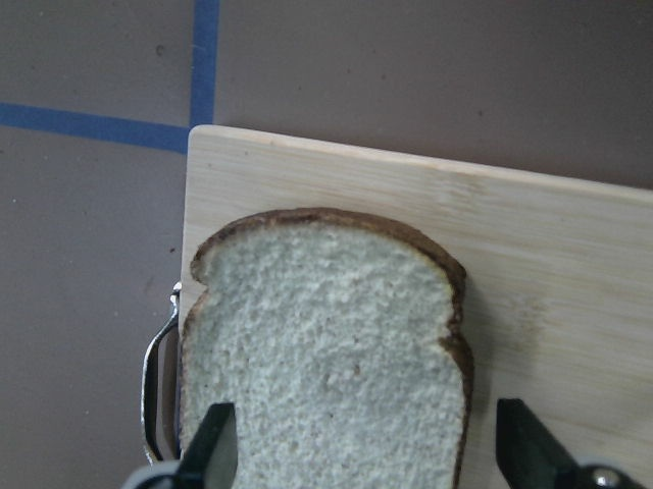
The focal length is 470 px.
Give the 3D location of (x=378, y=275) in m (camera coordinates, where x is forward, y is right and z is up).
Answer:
(0.146, 0.015, -0.010)

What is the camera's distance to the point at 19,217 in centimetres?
22.0

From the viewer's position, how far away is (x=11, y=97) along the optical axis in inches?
8.12

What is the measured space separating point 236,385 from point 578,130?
0.460 ft

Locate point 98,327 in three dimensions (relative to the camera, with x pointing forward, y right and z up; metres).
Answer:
(0.220, -0.107, -0.038)

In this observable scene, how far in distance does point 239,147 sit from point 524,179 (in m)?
0.095

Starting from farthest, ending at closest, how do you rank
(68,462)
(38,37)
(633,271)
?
(68,462), (38,37), (633,271)

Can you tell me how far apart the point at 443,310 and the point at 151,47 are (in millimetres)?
144

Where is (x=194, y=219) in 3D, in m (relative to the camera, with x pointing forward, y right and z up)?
(0.178, -0.050, 0.009)

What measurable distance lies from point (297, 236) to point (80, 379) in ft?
0.503

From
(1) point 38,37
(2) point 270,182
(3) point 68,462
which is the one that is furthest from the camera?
(3) point 68,462

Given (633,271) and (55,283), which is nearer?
(633,271)

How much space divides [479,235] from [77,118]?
16.8 cm

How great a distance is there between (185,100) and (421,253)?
10.8 cm

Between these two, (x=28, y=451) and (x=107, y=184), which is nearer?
(x=107, y=184)

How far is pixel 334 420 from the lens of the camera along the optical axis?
0.526 ft

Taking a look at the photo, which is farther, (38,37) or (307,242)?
(38,37)

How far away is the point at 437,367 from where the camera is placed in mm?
146

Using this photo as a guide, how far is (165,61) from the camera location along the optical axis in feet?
0.590

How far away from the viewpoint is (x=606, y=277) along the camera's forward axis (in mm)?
142

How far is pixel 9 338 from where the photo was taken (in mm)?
240

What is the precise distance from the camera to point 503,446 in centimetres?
12.5

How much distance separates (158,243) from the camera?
0.654ft
